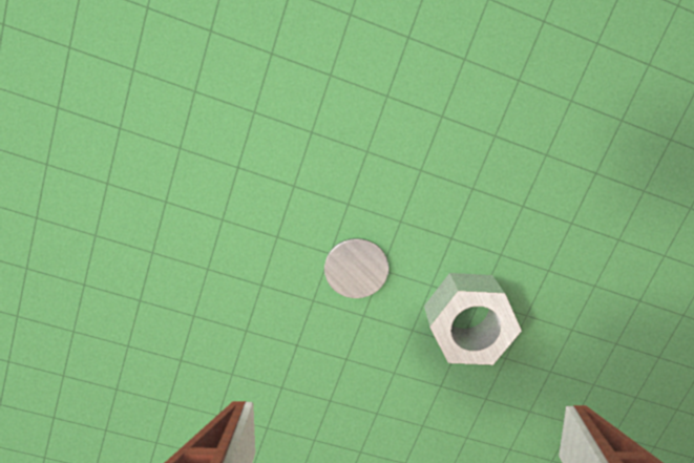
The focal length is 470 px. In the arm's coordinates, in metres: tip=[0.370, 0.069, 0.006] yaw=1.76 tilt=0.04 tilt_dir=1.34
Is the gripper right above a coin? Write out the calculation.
Coin: at (356, 268)
Where the gripper would land: (387, 286)
Offset right in the picture ≈ -0.011 m
Offset up in the picture ≈ 0.008 m
Picture right, in the arm's axes = (cos(yaw), sin(yaw)) = (cos(1.76), sin(1.76)) = (-0.188, 0.982)
Picture up, in the arm's axes = (-sin(yaw), cos(yaw)) = (-0.982, -0.188)
Move = offset right × picture right + offset up × picture up = -0.011 × (-0.188, 0.982) + 0.008 × (-0.982, -0.188) = (-0.006, -0.012) m
Goal = tip + move = (0.370, 0.069) + (-0.006, -0.012) = (0.364, 0.057) m
Length of the move = √((-0.006)² + (-0.012)²) = 0.013 m
Lined up (within 0.02 m)? 0.013 < 0.02, so yes
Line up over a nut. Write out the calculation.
Nut: at (479, 336)
Where the gripper would land: (387, 286)
Offset right in the picture ≈ 0.032 m
Offset up in the picture ≈ -0.015 m
Picture right, in the arm's axes = (cos(yaw), sin(yaw)) = (cos(1.76), sin(1.76)) = (-0.188, 0.982)
Picture up, in the arm's axes = (-sin(yaw), cos(yaw)) = (-0.982, -0.188)
Move = offset right × picture right + offset up × picture up = 0.032 × (-0.188, 0.982) + (-0.015) × (-0.982, -0.188) = (0.009, 0.034) m
Goal = tip + move = (0.370, 0.069) + (0.009, 0.034) = (0.379, 0.103) m
Length of the move = √(0.009² + 0.034²) = 0.035 m
Lined up to begin with (within 0.02 m)? 0.035 ≥ 0.02, so no
